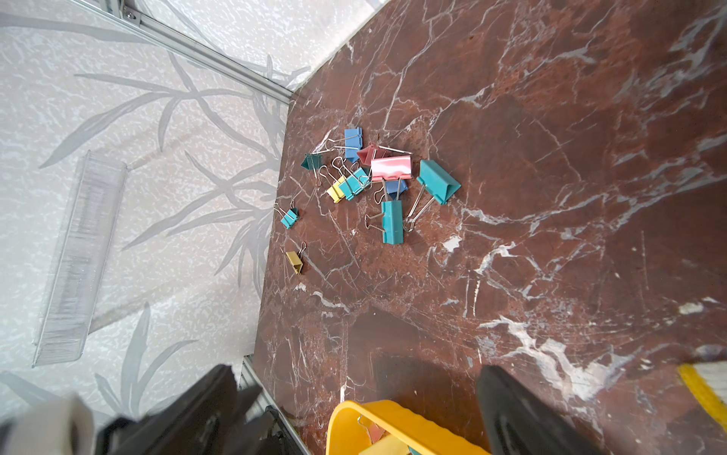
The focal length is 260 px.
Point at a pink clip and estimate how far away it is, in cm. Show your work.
Location: (392, 168)
Edges: (371, 170), (410, 166)
Size in pixels = sqrt((410 - 371)**2 + (170 - 166)**2) = 39 px
Real size ~ 5.0 cm
Depth = focal length * real size / size in pixels = 260 * 5.0 / 39 = 33.3 cm
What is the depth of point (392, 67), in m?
0.392
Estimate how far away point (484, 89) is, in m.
0.269
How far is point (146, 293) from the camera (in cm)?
60.2
